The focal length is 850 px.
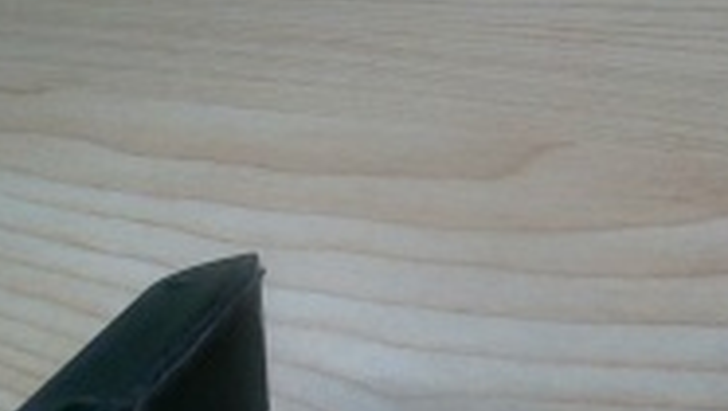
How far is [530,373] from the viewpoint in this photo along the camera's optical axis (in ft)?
0.455

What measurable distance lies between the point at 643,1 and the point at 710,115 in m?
0.046

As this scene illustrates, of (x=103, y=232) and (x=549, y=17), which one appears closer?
(x=103, y=232)

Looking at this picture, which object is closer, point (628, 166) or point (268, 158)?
point (628, 166)

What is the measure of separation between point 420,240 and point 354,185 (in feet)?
0.076

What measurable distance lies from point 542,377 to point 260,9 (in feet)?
0.469

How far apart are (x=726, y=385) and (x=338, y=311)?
70 millimetres

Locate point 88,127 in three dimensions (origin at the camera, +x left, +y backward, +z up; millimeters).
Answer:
(65, -218, 18)

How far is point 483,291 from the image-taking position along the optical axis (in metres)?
0.153

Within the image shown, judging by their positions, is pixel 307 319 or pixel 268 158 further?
pixel 268 158

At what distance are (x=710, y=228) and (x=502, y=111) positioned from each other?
0.056 meters

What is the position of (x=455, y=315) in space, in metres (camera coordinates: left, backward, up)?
(-0.017, -0.151, -0.020)

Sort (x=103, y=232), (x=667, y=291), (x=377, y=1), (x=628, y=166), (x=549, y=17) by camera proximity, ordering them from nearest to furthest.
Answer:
1. (x=667, y=291)
2. (x=628, y=166)
3. (x=103, y=232)
4. (x=549, y=17)
5. (x=377, y=1)

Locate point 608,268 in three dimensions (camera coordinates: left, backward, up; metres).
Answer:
(-0.045, -0.151, -0.011)

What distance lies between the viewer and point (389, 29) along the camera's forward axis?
221 mm

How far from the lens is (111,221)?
0.191m

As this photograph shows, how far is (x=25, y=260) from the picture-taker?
7.39 inches

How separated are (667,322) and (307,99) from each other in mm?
104

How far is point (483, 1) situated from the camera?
22.2 cm

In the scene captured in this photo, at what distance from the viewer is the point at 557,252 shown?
156mm

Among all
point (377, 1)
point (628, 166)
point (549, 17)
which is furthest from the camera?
point (377, 1)

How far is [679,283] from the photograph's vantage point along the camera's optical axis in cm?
14.5

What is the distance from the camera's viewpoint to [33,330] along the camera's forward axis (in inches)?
6.77
